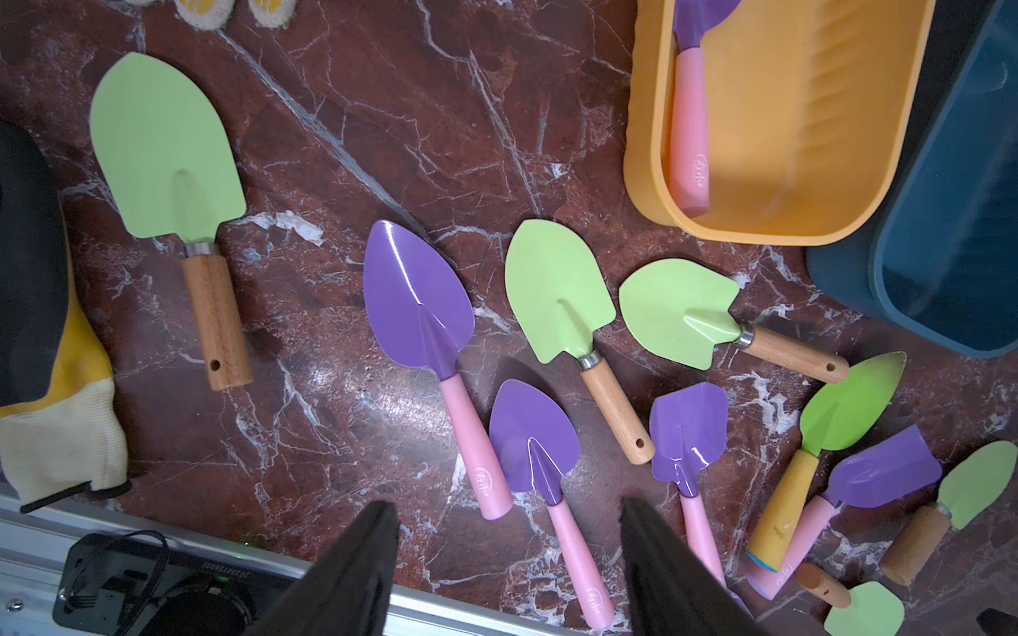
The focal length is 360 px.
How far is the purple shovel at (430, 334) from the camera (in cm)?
24.3
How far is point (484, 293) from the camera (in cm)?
26.9
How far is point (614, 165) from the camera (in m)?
0.263
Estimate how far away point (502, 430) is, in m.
0.278
